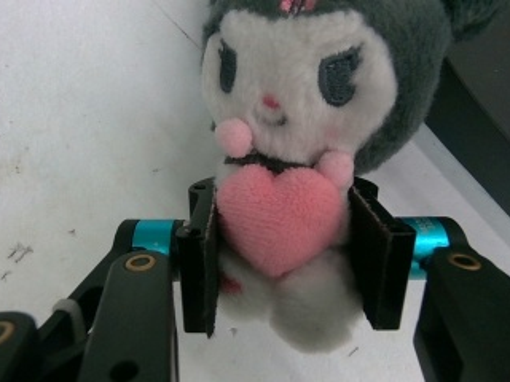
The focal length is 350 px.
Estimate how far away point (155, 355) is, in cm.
4.8
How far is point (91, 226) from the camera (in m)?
0.128
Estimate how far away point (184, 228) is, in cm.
7.6
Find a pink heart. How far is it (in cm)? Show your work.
Location: (282, 210)
Edge pixels: (229, 244), (326, 180)
Apparent size = √((326 − 229)² + (244 − 180)²) = 116 px
Real size ≈ 2.8 cm
Depth = focal length × real size / apparent size = 350 × 2.8 / 116 = 8.4 cm
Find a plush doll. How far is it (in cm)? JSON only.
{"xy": [322, 67], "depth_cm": 7.4}
